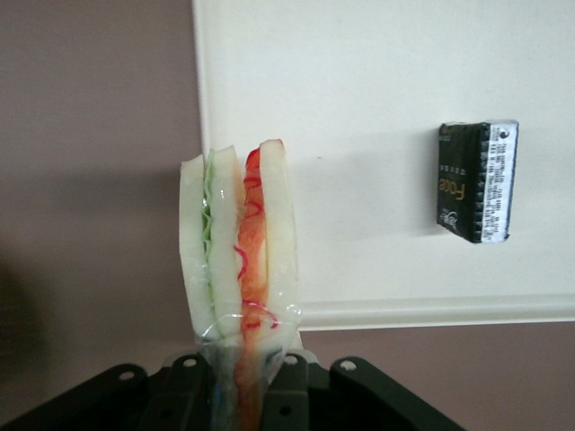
Prompt: Please identify which of pixel (454,88) and the sandwich @ (238,250) is nearest the camera. Reply in plain English.
Response: The sandwich @ (238,250) is nearer.

